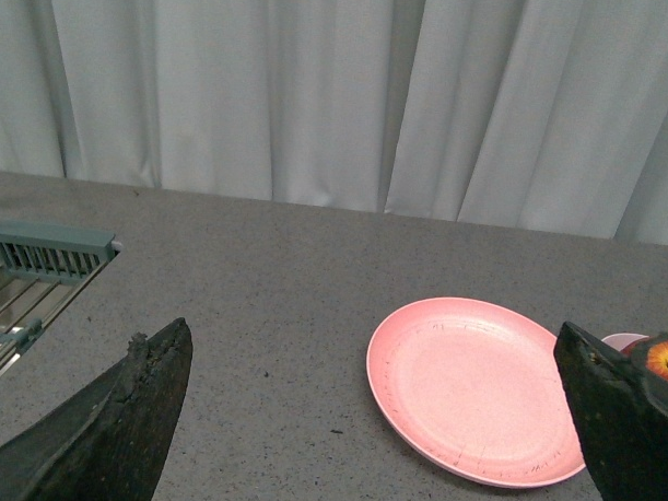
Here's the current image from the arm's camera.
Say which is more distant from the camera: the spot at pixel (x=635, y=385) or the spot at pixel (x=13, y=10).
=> the spot at pixel (x=13, y=10)
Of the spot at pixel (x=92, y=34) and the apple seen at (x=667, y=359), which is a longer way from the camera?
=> the spot at pixel (x=92, y=34)
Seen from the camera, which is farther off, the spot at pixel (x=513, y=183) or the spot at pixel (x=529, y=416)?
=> the spot at pixel (x=513, y=183)
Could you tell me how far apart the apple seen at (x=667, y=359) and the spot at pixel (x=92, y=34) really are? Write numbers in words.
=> eight hundred fifty millimetres
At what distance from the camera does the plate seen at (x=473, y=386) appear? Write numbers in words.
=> four hundred forty-four millimetres
